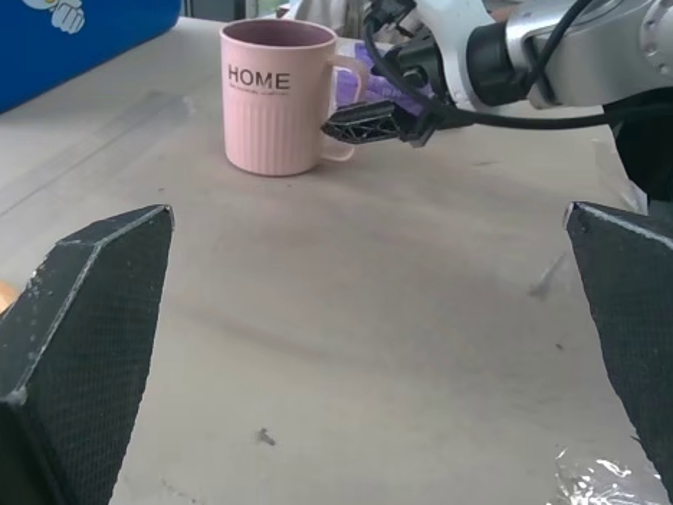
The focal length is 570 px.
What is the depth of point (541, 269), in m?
0.316
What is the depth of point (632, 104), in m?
0.305
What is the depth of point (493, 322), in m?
0.278
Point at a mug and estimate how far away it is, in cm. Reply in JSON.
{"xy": [278, 97], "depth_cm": 34.7}
